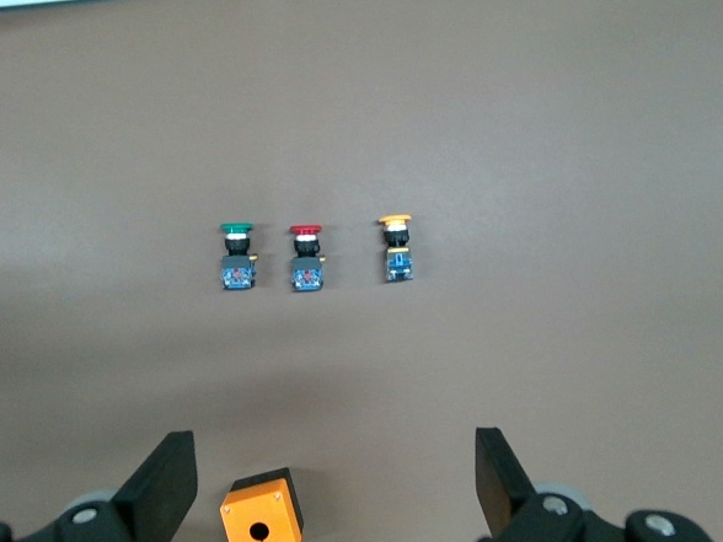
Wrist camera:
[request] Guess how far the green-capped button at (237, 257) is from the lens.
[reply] About 0.556 metres
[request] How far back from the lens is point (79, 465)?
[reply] About 0.595 metres
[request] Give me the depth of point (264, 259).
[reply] About 0.586 metres
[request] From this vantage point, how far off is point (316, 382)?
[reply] About 0.594 metres
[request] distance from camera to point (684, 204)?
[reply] About 0.586 metres
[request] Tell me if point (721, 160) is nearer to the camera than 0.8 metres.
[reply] Yes
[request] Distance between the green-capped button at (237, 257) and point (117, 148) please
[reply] About 0.206 metres
